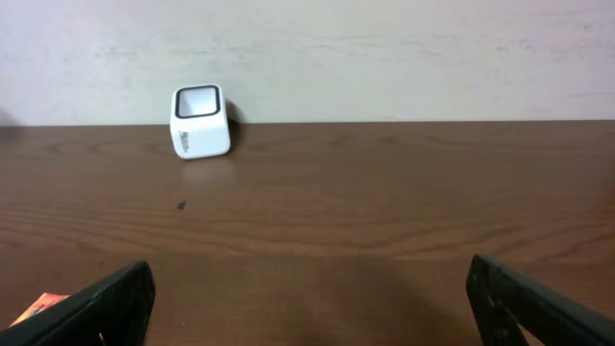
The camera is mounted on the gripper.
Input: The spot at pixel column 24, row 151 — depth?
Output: 558 mm.
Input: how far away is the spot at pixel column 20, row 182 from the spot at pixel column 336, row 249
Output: 489 mm.
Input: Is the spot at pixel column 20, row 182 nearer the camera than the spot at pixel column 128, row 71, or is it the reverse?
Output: The spot at pixel column 20, row 182.
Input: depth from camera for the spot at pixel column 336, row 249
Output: 321 mm.
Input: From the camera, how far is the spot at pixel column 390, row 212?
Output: 365 mm.
